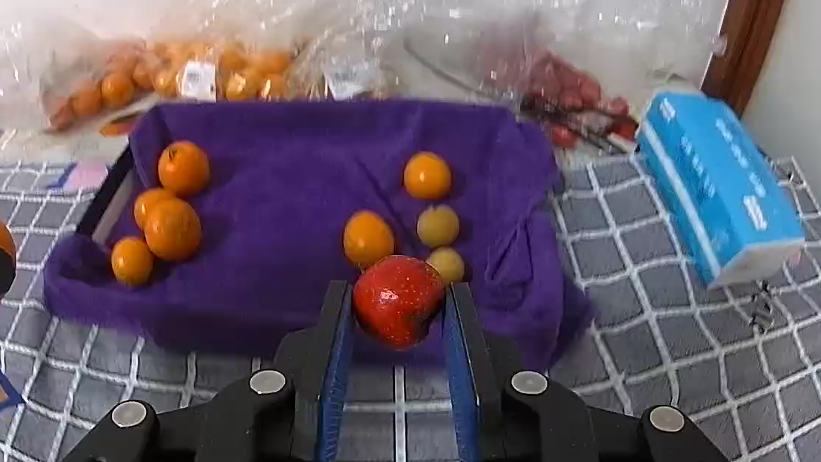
which is smaller irl, the red fruit at column 399, row 292 or the round orange fruit at column 173, row 225
A: the round orange fruit
B: the red fruit
=> B
Which way across the photo must the red fruit at column 399, row 292 be dragged so that it reaches the round orange fruit at column 173, row 225? Choose right or left.
A: left
B: right
=> A
Would a person carrying the round orange fruit at column 173, row 225 over to the purple cloth at column 297, row 168 have to move it toward the right or the left side of the photo?
A: right
B: left
=> A
What vertical direction in the picture is the red fruit at column 399, row 292 from the purple cloth at column 297, row 168, up or down?
A: down
B: up
=> A
The red fruit at column 399, row 292 is fixed. To meet it, should the round orange fruit at column 173, row 225 go farther from the camera or closer to the camera? Choose one of those two.
A: farther
B: closer
=> B
Benchmarked against the purple cloth at column 297, row 168, is the red fruit at column 399, row 292 farther or closer from the viewer's standpoint?
A: farther
B: closer
=> B
